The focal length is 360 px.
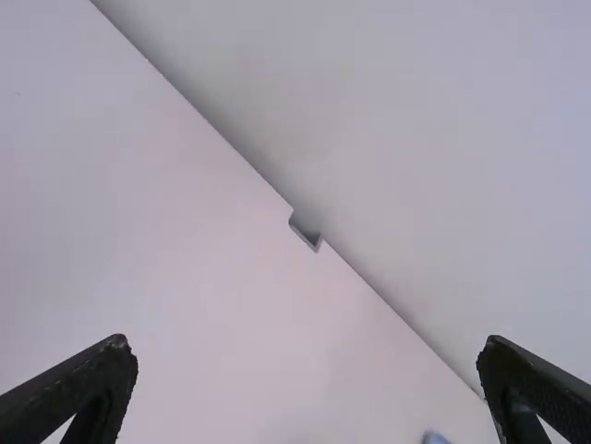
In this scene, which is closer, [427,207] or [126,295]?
[126,295]

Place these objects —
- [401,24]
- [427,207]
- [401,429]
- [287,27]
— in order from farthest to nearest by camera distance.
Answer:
1. [401,429]
2. [427,207]
3. [287,27]
4. [401,24]

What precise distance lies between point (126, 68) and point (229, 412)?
1.242 ft

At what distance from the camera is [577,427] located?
6.2 centimetres

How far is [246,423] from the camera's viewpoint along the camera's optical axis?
1.203 ft

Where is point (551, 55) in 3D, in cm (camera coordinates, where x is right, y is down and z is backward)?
(22.2, -15.1, -31.9)

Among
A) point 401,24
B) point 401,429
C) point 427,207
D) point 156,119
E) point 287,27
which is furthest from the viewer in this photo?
point 401,429

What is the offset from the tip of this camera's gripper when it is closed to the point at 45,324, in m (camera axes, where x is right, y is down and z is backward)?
(-0.198, 0.041, -0.179)

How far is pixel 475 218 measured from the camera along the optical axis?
0.467 meters

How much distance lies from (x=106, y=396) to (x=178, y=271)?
0.293 metres

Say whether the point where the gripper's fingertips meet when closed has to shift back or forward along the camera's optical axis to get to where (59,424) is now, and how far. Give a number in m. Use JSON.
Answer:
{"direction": "back", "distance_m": 0.027}

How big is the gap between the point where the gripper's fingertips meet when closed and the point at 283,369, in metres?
0.353

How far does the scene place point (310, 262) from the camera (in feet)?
1.679

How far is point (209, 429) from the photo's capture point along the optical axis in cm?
33.8

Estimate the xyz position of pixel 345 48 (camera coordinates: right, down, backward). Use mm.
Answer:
(43, -181, -367)

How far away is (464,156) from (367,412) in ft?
1.196

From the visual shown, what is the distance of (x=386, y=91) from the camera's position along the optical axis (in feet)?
1.262

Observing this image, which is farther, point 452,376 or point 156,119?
point 452,376

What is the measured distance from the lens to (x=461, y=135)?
0.395 m

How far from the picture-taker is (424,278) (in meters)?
0.577

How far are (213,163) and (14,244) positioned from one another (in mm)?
220

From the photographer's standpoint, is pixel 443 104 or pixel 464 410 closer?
pixel 443 104

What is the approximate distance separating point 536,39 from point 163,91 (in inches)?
15.08

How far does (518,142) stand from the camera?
0.383 meters

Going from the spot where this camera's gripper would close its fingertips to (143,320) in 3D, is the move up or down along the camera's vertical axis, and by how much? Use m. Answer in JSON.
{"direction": "down", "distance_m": 0.052}

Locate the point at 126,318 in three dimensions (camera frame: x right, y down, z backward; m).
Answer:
(-0.156, 0.082, -0.316)

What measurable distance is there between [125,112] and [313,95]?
0.671ft
